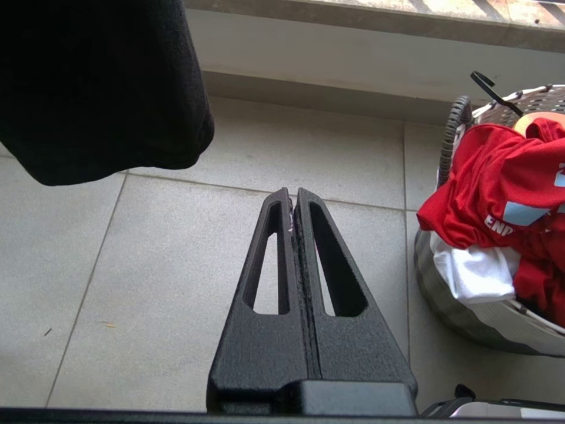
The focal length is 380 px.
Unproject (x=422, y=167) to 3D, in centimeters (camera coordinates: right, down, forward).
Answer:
(30.5, -9.8, 86.5)

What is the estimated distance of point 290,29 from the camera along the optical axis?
28.47 inches

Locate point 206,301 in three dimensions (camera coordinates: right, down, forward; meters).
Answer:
(-0.141, 0.164, 0.695)

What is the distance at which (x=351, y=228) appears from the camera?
0.785 meters

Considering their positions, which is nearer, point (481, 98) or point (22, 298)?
point (22, 298)

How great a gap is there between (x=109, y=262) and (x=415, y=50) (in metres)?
0.707

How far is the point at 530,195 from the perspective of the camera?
368 millimetres

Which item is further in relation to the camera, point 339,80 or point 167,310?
point 339,80

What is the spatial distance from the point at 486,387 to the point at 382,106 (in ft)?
1.946

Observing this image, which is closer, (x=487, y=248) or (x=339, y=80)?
(x=487, y=248)

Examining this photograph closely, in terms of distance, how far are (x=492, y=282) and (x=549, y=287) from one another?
5.3cm

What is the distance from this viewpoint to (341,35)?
2.375 feet

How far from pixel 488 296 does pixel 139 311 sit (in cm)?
55.3

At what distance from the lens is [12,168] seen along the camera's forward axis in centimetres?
78.1

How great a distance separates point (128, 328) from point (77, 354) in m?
0.093

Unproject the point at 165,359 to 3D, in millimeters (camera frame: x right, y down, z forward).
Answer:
(-203, 255, 644)

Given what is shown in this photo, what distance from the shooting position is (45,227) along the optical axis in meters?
0.730

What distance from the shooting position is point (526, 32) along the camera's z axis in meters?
0.682

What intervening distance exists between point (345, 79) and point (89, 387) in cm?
76.4

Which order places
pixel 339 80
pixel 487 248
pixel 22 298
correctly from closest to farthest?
pixel 487 248 → pixel 22 298 → pixel 339 80

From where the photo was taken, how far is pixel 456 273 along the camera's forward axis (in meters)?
0.402

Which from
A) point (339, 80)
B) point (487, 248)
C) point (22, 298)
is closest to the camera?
point (487, 248)

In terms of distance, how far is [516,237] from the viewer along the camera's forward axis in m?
0.391
